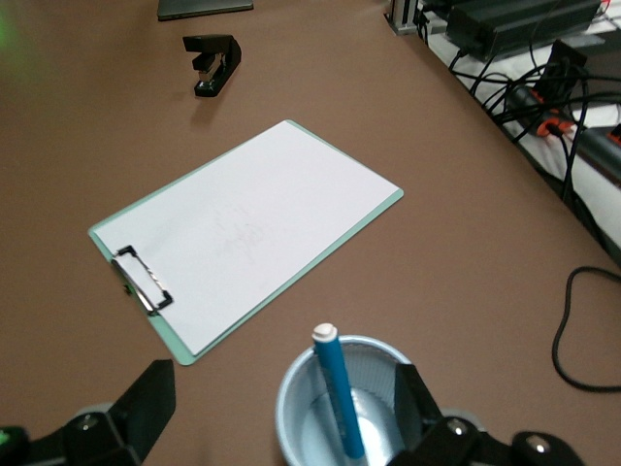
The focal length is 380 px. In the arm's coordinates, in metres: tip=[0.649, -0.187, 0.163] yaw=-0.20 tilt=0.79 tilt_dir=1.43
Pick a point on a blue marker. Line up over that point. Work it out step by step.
Blue marker: at (339, 404)
Going straight down, the gripper lands at: (311, 437)
Error right in the image ≈ 0.022 m
Error up in the image ≈ 0.008 m
Image right, in the arm's axes = (cos(yaw), sin(yaw)) = (cos(-0.20), sin(-0.20)) = (0.980, -0.199)
Image up, in the arm's axes = (-sin(yaw), cos(yaw)) = (0.199, 0.980)
Move = error right × image right + error up × image up = 0.022 × (0.980, -0.199) + 0.008 × (0.199, 0.980) = (0.023, 0.003) m
Target = tip + move = (0.649, -0.187) + (0.023, 0.003) = (0.672, -0.184) m
Length of the move = √(0.023² + 0.003²) = 0.023 m
Lined up before moving (within 0.02 m)? 0.023 ≥ 0.02, so no
